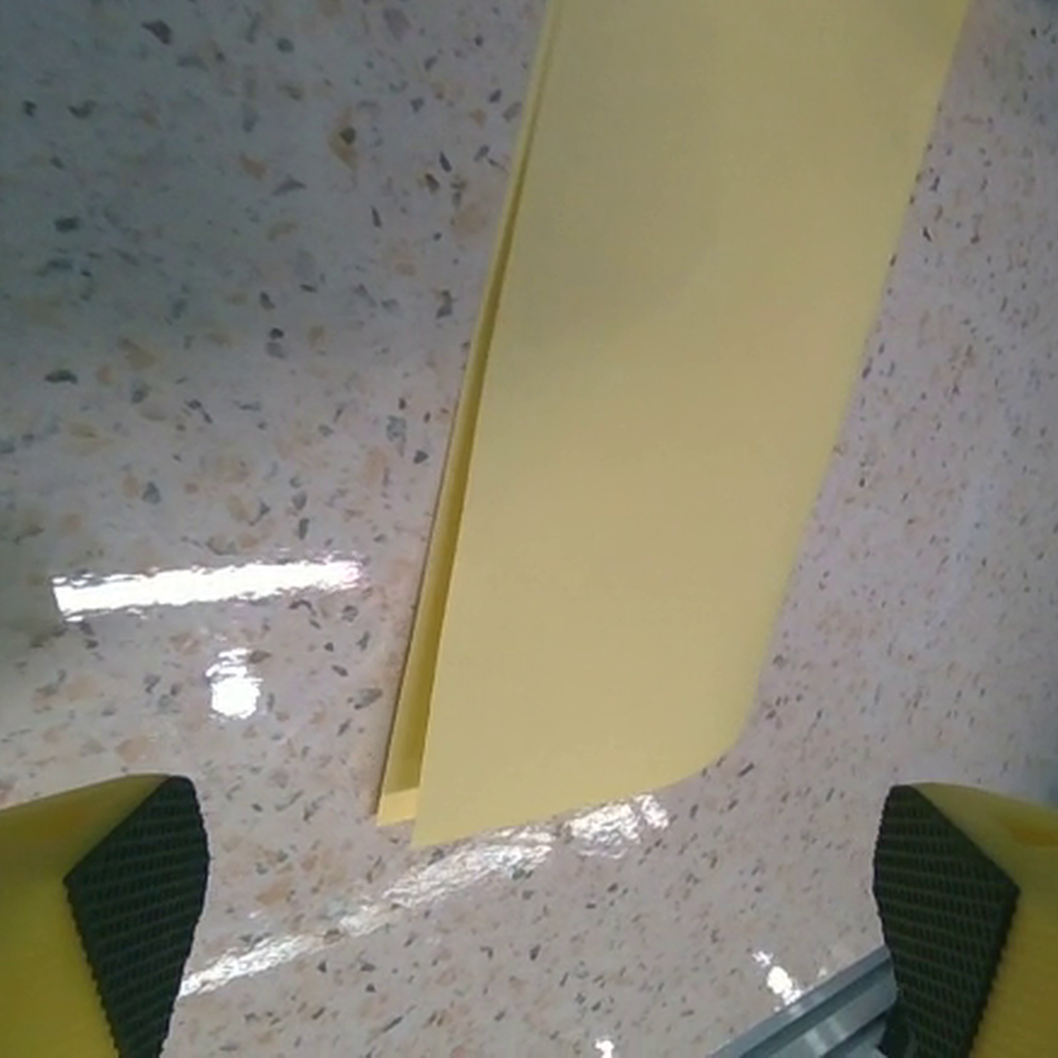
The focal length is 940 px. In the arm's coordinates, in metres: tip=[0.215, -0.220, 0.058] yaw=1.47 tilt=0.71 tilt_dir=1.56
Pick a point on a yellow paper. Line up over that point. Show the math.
Yellow paper: at (745, 61)
Where the gripper would land: (304, 615)
Offset right in the picture ≈ 0.081 m
Offset up in the picture ≈ 0.070 m
Picture right, in the arm's axes = (cos(yaw), sin(yaw)) = (cos(1.47), sin(1.47)) = (0.101, 0.995)
Picture up, in the arm's axes = (-sin(yaw), cos(yaw)) = (-0.995, 0.101)
Move = offset right × picture right + offset up × picture up = 0.081 × (0.101, 0.995) + 0.070 × (-0.995, 0.101) = (-0.061, 0.088) m
Target = tip + move = (0.215, -0.220) + (-0.061, 0.088) = (0.154, -0.132) m
Distance to move = √((-0.061)² + 0.088²) = 0.107 m
Lined up to begin with (within 0.02 m)? 0.107 ≥ 0.02, so no
